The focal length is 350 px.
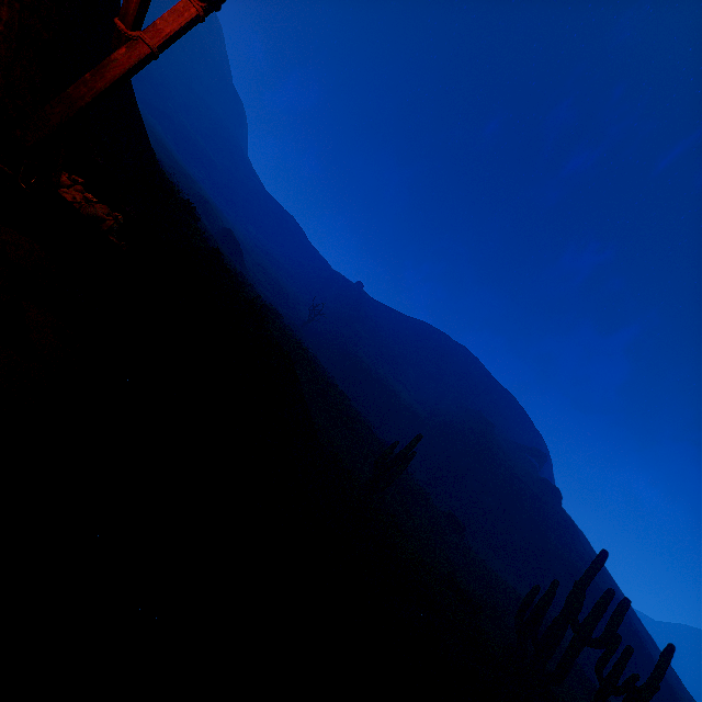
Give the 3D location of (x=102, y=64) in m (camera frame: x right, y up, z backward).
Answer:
(-3.36, 3.88, -4.75)

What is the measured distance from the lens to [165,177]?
11555mm

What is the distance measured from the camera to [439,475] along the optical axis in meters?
46.0

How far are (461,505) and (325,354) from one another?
29961 mm

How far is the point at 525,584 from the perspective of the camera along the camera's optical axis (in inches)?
1459

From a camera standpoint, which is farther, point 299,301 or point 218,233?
point 299,301

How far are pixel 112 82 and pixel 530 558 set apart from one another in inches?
1994

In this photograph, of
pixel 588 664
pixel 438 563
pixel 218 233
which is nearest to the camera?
pixel 438 563

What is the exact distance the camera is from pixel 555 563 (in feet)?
132

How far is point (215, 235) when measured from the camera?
49.6 metres

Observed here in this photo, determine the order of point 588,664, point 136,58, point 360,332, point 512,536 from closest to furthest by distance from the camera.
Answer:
point 136,58 → point 588,664 → point 512,536 → point 360,332

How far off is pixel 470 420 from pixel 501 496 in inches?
684

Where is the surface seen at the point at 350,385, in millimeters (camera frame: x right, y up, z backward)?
(-81, -5082, -51625)

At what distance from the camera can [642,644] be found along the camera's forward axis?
37.7 metres

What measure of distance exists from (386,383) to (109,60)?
5745 cm

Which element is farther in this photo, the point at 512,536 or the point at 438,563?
the point at 512,536

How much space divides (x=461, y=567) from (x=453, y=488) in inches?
828

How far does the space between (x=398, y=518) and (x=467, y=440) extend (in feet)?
126

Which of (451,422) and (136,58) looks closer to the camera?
(136,58)

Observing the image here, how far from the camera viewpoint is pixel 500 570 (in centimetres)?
3572

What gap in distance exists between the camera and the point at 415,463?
4534 cm

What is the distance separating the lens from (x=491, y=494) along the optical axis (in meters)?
46.8

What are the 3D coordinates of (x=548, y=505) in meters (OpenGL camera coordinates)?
(29.61, -23.05, -52.50)
